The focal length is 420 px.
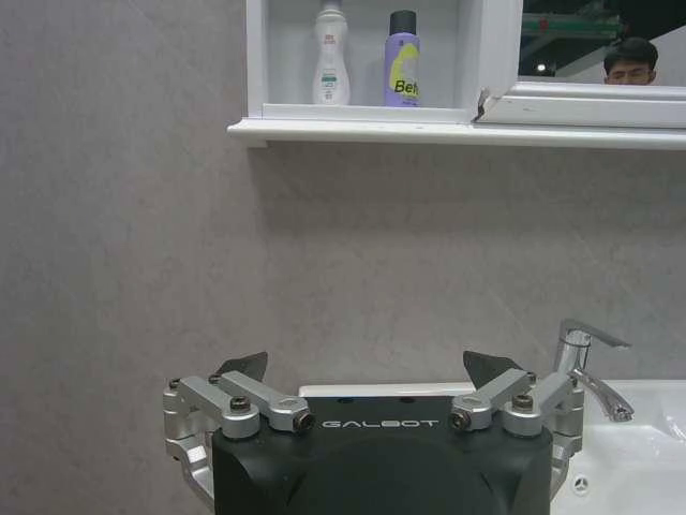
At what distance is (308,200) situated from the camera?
0.62 m

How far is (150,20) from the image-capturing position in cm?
56.3

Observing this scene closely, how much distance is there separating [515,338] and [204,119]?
22.66 inches

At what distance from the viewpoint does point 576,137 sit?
511 millimetres

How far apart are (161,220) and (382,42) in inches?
15.79

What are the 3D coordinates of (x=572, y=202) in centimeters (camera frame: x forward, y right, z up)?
(64.6, 34.9, 9.5)

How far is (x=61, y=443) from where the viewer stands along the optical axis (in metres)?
0.65

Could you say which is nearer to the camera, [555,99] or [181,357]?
[555,99]

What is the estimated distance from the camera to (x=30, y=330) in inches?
24.42

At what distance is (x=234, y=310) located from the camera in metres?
0.64

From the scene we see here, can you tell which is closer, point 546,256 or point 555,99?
point 555,99

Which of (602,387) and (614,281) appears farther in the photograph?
(614,281)

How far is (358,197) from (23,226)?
479 millimetres

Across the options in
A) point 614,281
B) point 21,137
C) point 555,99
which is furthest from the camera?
point 614,281

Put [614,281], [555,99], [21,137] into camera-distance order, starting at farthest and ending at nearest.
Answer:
[614,281], [21,137], [555,99]

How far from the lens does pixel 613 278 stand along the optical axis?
67.2cm

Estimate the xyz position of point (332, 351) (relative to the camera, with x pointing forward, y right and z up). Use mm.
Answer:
(661, -20, -136)

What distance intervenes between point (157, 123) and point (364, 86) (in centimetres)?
29.6

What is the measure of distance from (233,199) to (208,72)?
6.89 inches

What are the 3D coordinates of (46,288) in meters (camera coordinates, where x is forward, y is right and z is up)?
(0.612, -0.435, -0.035)

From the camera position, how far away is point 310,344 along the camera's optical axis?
2.153ft

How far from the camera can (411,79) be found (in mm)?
528

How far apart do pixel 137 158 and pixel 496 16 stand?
1.640ft
